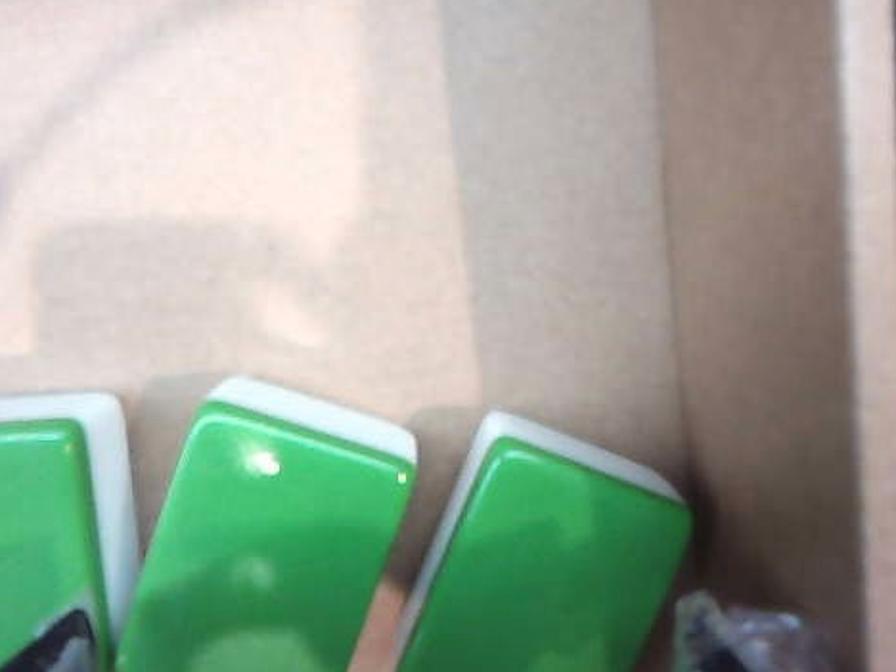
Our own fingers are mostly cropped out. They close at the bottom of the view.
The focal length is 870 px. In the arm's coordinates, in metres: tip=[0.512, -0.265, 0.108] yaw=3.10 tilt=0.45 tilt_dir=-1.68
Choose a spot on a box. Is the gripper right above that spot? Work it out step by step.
Box: pixel (427, 133)
Where the gripper would land: (395, 558)
Gap right in the picture ~ 0.002 m
Gap up in the picture ~ 0.062 m
Picture right, in the arm's axes = (cos(yaw), sin(yaw)) = (cos(3.10), sin(3.10)) = (-0.999, 0.042)
Picture up, in the arm's axes = (-sin(yaw), cos(yaw)) = (-0.042, -0.999)
Move = gap right * picture right + gap up * picture up = 0.002 * (-0.999, 0.042) + 0.062 * (-0.042, -0.999) = (-0.005, -0.062) m
New position = tip + move = (0.512, -0.265) + (-0.005, -0.062) = (0.507, -0.327) m
Distance to move = sqrt((-0.005)**2 + (-0.062)**2) = 0.062 m
Lined up (within 0.02 m)? 0.062 >= 0.02, so no
